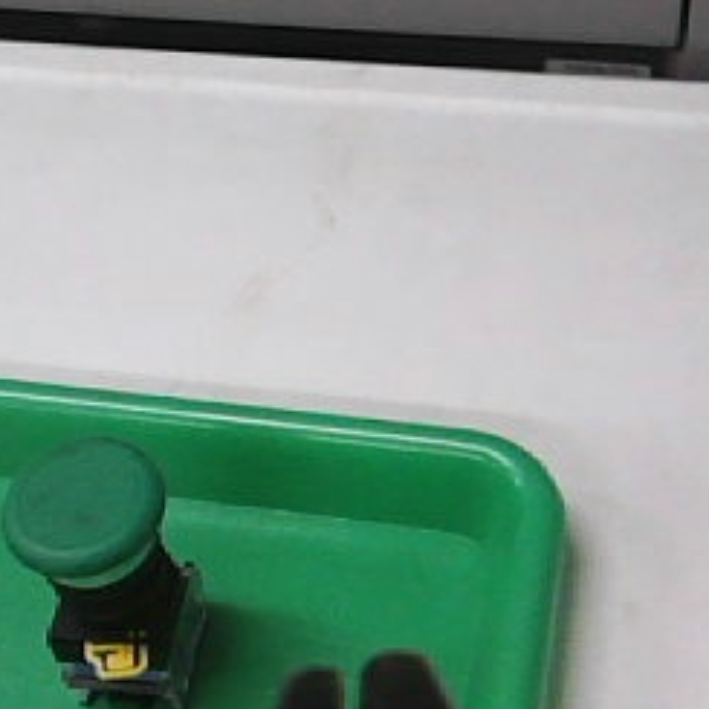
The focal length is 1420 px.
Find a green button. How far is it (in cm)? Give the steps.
Pixel: (85, 510)
Edge pixels: (4, 510), (163, 510)
Span in pixels = 163 - 4 = 159 px
True span ≈ 3.7 cm
Distance = focal length * true span / span in pixels = 1420 * 3.7 / 159 = 33.0 cm
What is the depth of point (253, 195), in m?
0.505
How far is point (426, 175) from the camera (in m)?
0.505
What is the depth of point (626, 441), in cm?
42.5
